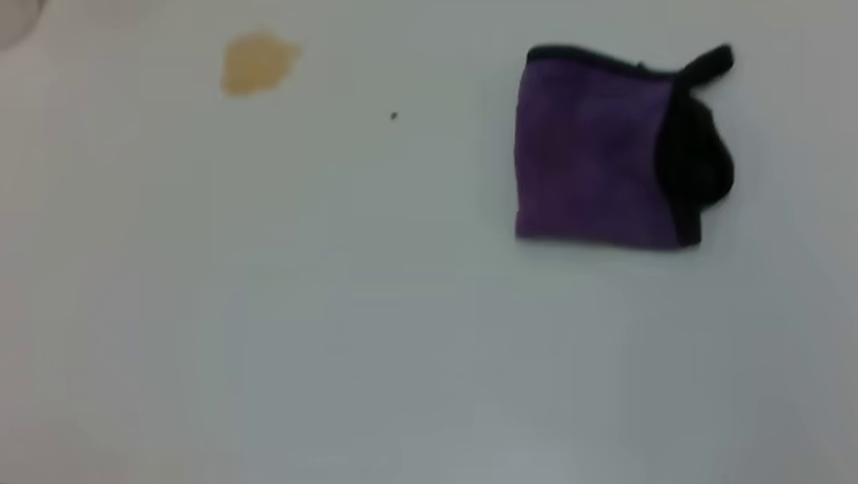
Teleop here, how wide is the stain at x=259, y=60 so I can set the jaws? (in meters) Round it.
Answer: 0.04 meters
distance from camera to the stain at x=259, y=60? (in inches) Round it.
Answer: 23 inches
